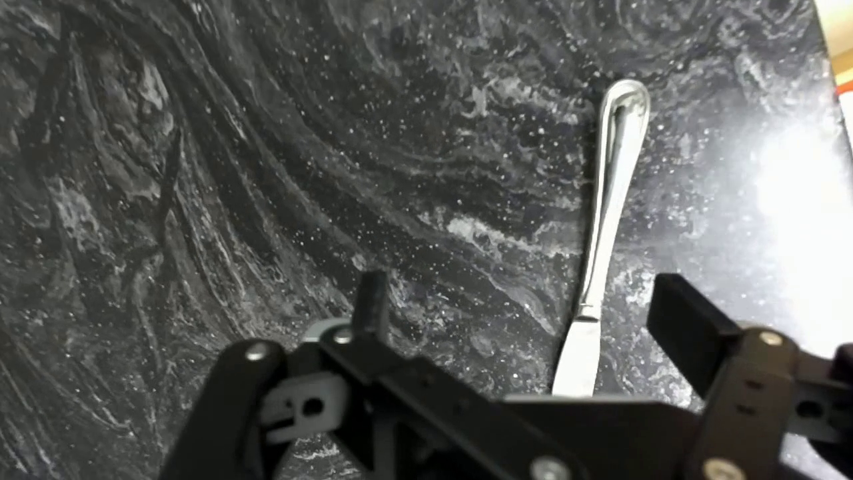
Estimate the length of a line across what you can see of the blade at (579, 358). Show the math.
True size ~ 2.0 cm
Endpoints: (560, 355), (599, 362)
Apparent size = sqrt((599 - 560)**2 + (362 - 355)**2) = 40 px
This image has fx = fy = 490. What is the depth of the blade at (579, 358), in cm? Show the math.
Distance = focal length * true size / apparent size = 490 * 2.0 / 40 = 24.5 cm
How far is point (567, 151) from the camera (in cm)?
23.2
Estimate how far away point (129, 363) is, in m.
0.304
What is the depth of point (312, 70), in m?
0.240
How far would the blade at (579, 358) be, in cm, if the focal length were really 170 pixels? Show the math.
Distance = focal length * true size / apparent size = 170 * 2.0 / 40 = 8.5 cm
